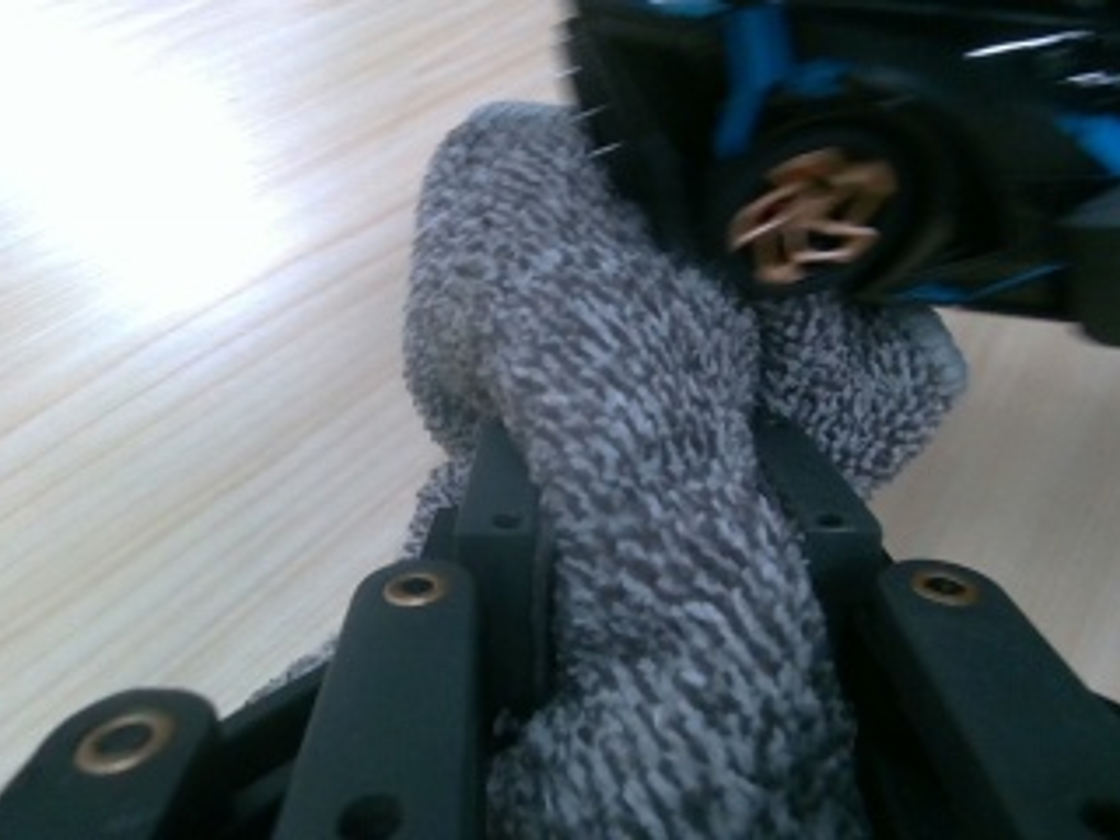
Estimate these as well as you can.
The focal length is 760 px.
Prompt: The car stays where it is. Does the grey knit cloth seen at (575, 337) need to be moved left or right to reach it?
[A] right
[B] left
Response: A

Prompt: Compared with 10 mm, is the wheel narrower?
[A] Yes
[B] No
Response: B

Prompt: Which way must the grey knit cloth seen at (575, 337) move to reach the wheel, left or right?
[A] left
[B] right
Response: B

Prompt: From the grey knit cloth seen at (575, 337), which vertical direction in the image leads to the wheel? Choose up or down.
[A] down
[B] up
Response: B

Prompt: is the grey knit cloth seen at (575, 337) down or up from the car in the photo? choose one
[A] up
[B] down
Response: B

